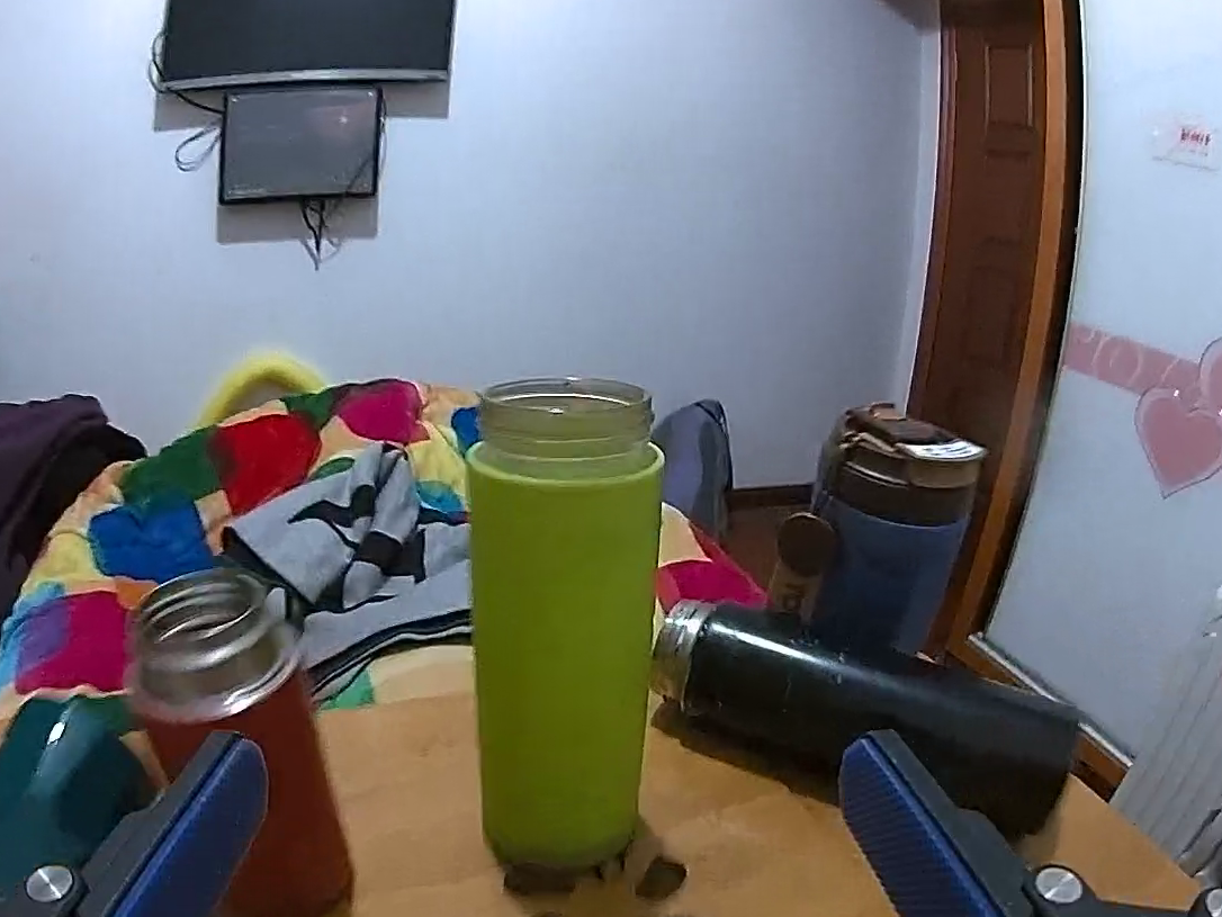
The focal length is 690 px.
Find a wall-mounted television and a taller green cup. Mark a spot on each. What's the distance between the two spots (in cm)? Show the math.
Wall-mounted television: pixel (258, 8), depth ≈ 121.2 cm
Taller green cup: pixel (564, 466), depth ≈ 19.6 cm
Offset in the image plane ≈ 148.9 cm
Depth offset = 121.2 - 19.6 = 101.6 cm
Total distance = sqrt(offset in the image plane^2 + depth offset^2) = sqrt(148.9^2 + 101.6^2) = 180.3 cm
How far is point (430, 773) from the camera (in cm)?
30.8
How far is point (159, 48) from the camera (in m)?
1.200
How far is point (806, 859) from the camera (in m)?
0.258
